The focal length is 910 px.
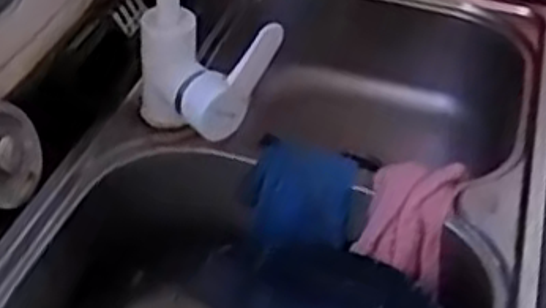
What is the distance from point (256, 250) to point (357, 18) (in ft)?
1.141

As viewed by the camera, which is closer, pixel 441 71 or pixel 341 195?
pixel 341 195

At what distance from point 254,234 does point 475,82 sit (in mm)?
366

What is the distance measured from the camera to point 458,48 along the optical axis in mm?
1019

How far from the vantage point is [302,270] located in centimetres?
79.4

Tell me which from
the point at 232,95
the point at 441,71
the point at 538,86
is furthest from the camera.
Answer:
the point at 441,71

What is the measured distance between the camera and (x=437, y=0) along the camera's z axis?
0.995m

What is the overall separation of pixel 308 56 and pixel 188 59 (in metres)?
0.297

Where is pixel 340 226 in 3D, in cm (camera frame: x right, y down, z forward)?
(5.6, 6.1, 78.6)

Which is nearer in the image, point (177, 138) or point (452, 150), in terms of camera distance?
point (177, 138)

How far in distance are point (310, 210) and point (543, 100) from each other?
24.9 centimetres

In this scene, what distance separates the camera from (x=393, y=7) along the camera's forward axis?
3.322ft

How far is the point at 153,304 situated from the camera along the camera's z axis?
31.49 inches

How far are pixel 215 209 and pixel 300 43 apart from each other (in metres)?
0.315

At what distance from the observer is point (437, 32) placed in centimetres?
101.7

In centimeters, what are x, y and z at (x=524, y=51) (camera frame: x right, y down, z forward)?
(26.4, -10.9, 98.3)

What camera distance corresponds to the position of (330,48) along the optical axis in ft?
3.451

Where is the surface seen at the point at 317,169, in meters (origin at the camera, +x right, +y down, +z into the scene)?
(0.037, 0.013, 0.782)

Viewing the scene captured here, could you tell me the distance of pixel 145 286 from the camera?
81.5 cm

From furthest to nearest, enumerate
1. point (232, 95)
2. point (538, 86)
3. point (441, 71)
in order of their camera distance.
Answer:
point (441, 71) → point (538, 86) → point (232, 95)

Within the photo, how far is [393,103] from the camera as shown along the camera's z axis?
1.065m

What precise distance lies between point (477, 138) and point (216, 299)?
40.6 cm

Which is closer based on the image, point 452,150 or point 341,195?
point 341,195
